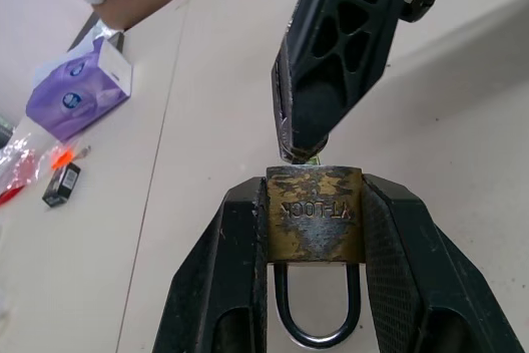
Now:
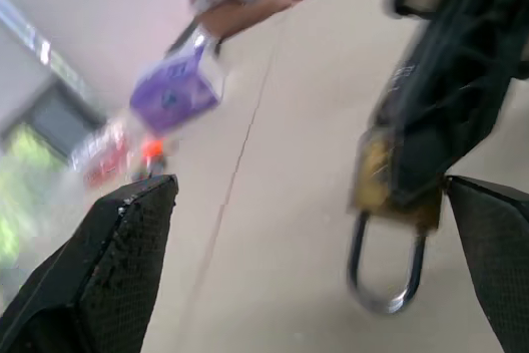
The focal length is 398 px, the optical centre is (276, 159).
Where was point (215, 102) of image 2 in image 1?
[124, 98]
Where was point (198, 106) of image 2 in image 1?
[106, 104]
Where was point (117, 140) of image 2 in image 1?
[23, 156]
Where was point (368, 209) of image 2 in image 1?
moved
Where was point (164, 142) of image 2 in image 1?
[74, 150]
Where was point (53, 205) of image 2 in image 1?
out of view
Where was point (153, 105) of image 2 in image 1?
[54, 110]
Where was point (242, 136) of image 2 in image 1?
[157, 131]
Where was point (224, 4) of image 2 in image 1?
out of view
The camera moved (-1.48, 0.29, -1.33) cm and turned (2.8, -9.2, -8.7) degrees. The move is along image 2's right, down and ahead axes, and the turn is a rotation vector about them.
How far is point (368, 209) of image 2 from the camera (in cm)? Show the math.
In image 1: it moved, so can't triangulate
Estimated depth ≈ 11.1 cm
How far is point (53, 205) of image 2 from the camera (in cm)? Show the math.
In image 1: out of view, so can't triangulate
Estimated depth ≈ 45.4 cm
